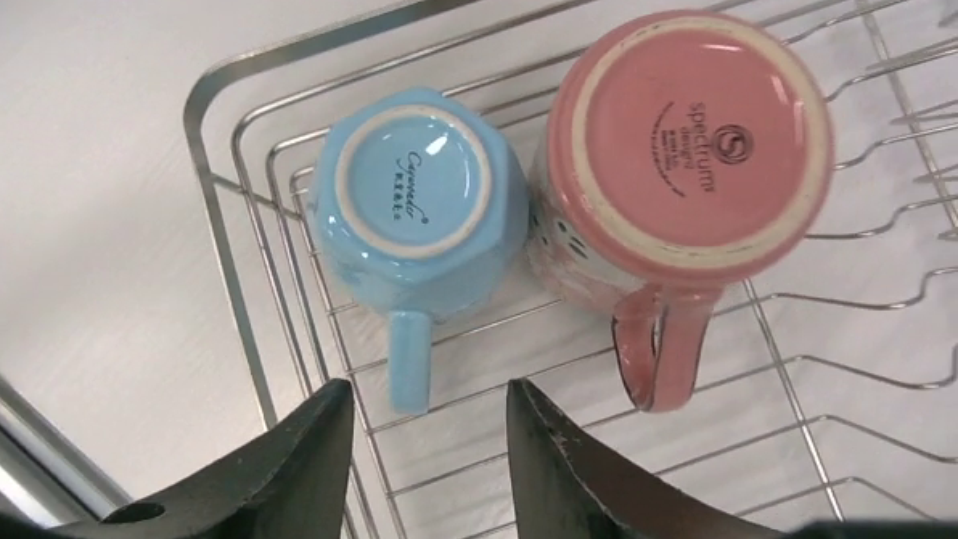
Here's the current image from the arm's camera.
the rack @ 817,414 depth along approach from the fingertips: 3 inches.
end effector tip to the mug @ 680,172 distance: 4 inches.
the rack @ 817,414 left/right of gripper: Right.
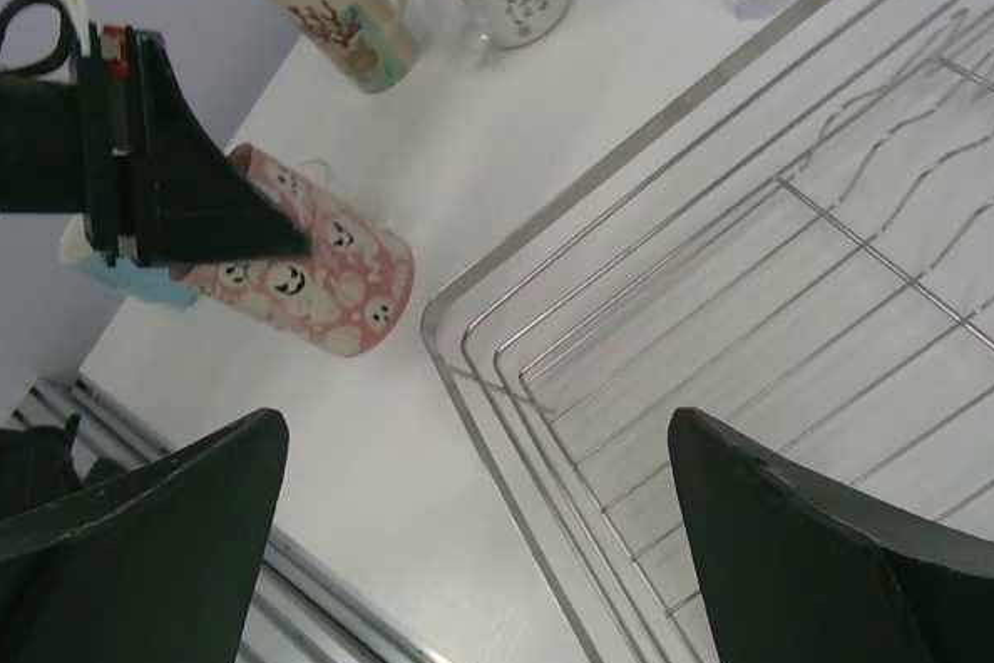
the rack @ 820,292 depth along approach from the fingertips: 7 inches.
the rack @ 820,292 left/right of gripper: Right.
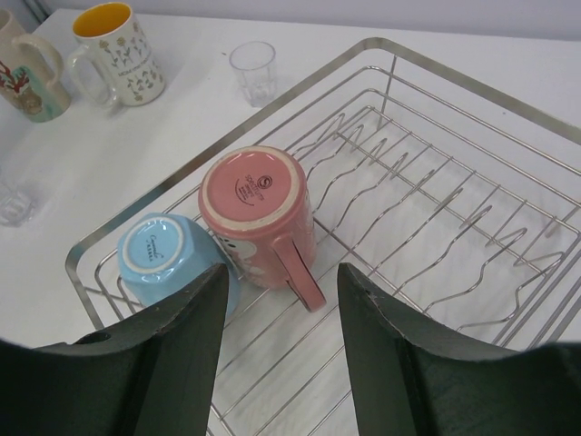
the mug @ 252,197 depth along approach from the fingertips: 4 inches.
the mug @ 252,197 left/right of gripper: Left.
